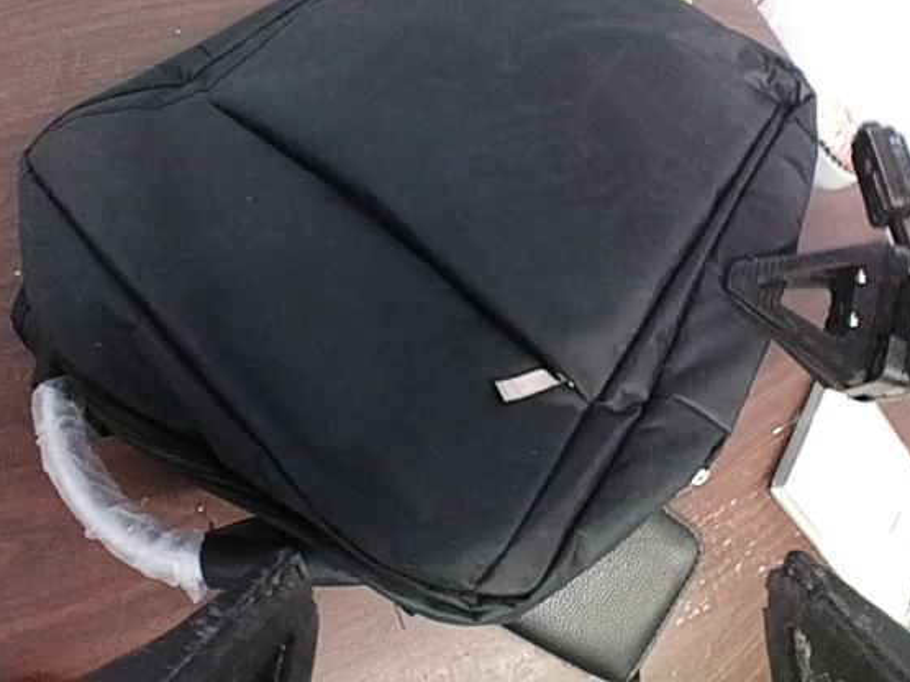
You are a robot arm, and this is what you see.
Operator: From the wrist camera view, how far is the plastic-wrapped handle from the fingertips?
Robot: 147 mm
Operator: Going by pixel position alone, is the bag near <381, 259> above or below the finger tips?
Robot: Above
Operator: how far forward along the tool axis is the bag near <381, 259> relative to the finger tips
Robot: 131 mm
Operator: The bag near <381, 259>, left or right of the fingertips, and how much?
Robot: 62 mm to the left
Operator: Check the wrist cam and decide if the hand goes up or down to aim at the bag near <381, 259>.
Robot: Up
